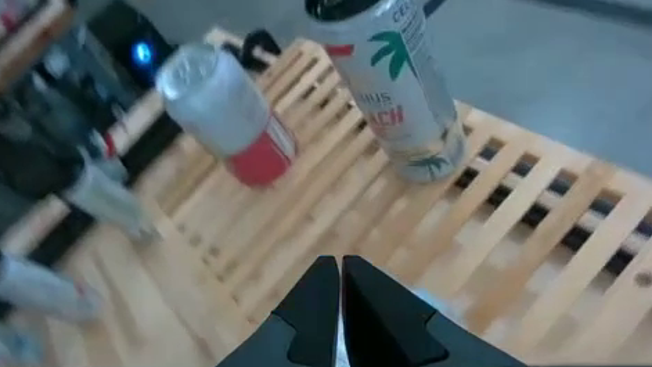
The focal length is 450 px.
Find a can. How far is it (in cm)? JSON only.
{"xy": [363, 6], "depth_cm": 21.8}
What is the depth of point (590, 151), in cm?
129.6
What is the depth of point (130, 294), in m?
0.658
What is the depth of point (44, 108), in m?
2.683
